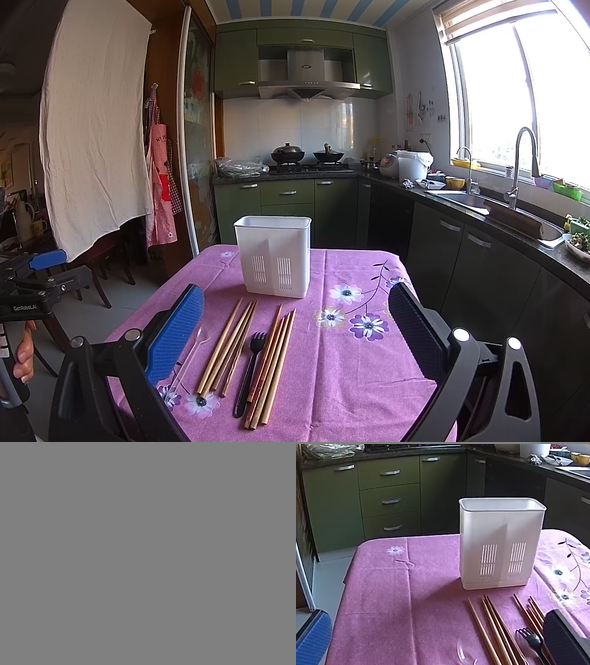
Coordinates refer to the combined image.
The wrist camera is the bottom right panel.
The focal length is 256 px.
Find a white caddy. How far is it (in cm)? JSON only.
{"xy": [501, 544], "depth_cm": 42.3}
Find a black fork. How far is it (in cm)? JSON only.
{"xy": [543, 664], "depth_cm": 30.5}
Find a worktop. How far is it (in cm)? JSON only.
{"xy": [398, 635], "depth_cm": 36.7}
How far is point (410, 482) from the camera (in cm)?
191.6
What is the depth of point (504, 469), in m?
1.564
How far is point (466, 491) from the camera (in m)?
2.089
